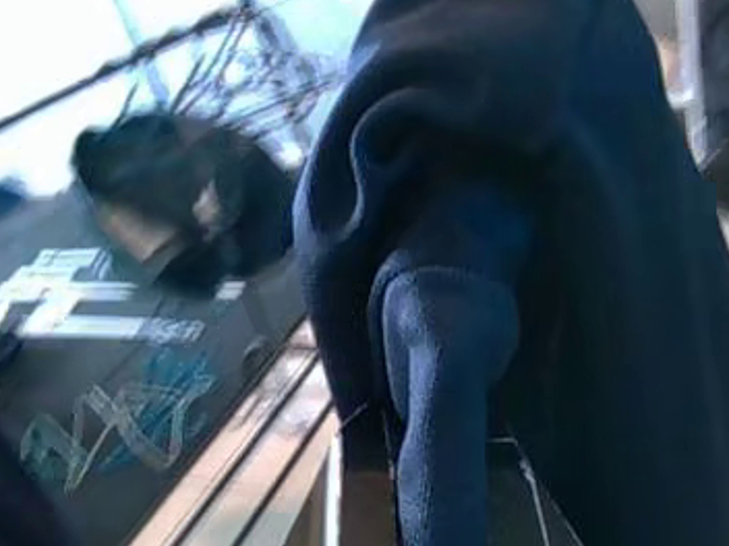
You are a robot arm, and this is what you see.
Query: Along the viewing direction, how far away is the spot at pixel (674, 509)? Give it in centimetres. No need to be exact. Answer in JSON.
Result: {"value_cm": 10}
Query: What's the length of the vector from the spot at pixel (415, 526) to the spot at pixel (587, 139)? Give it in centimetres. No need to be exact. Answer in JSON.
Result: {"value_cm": 6}
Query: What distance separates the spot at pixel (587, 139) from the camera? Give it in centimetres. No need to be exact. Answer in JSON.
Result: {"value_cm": 11}
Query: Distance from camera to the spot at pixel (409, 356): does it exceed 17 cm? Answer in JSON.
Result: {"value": false}
